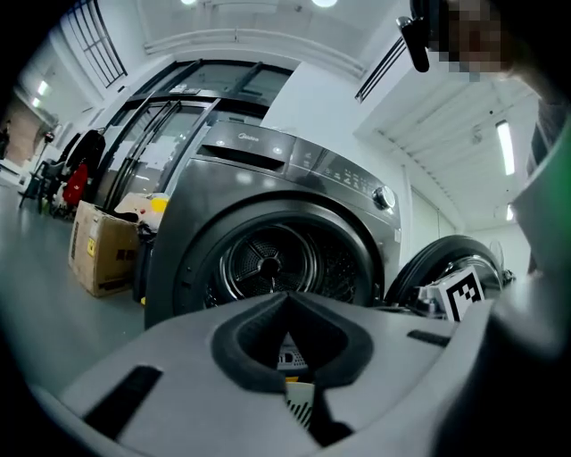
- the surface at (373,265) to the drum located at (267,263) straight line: 52cm
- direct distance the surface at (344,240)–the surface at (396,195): 28cm
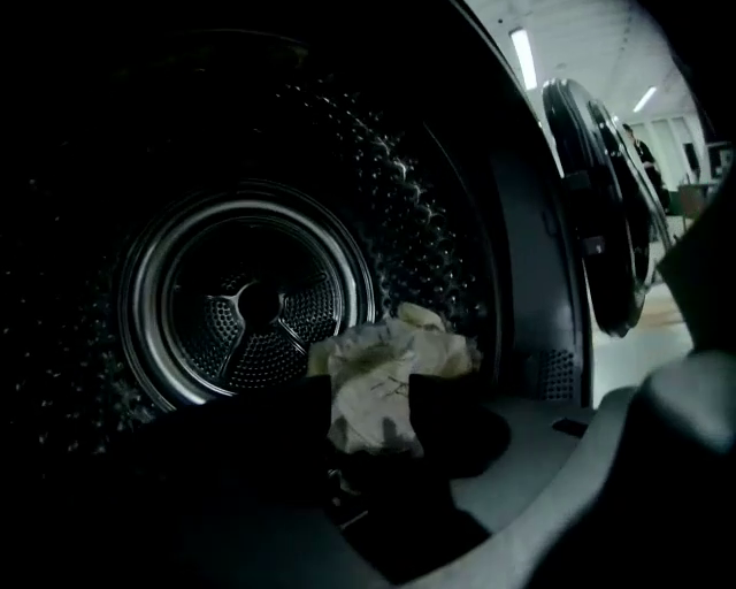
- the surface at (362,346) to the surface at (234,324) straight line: 27cm
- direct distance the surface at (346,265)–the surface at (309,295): 13cm
